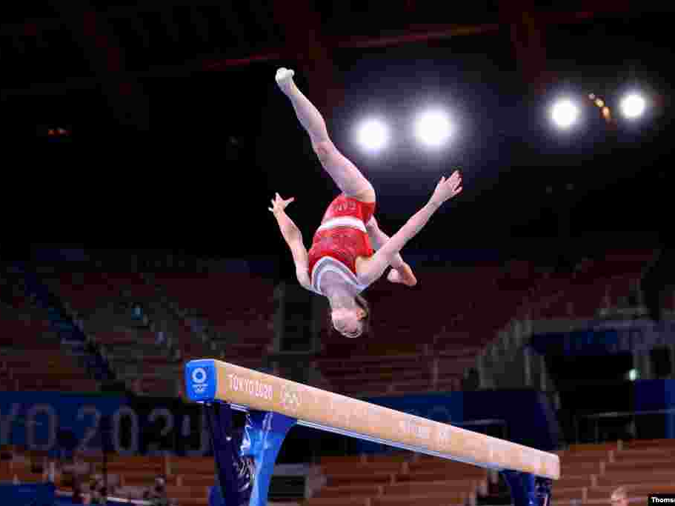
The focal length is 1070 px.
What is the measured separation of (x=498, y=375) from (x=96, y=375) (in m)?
6.98

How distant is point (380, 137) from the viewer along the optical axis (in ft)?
65.0

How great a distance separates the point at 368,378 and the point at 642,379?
4898 millimetres

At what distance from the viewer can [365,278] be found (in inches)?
262

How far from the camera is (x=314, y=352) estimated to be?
20.8 m

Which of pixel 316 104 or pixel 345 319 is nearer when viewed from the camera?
pixel 345 319

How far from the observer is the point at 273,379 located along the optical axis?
6045 millimetres

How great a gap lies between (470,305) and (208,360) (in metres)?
16.3

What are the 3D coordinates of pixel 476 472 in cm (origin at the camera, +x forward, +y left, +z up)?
(1580, -206, -325)

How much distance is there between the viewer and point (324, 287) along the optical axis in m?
6.78

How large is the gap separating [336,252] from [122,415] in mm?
11300

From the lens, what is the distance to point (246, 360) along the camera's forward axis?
1981 cm

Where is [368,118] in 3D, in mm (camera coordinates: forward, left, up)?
(19815, -578, 2491)

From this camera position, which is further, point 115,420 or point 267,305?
point 267,305

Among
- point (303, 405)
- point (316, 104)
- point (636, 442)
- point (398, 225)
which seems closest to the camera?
point (303, 405)

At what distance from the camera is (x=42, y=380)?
58.5 feet

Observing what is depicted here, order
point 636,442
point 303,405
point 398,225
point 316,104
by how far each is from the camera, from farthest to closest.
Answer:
point 398,225, point 316,104, point 636,442, point 303,405

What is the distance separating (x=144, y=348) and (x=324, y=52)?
627 cm

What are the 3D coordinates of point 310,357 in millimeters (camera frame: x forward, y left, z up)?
(20451, 526, -2004)

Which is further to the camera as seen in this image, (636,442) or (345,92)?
(345,92)

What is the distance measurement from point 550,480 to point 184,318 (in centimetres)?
1190

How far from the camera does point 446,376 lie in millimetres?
18618

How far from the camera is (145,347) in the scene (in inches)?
770
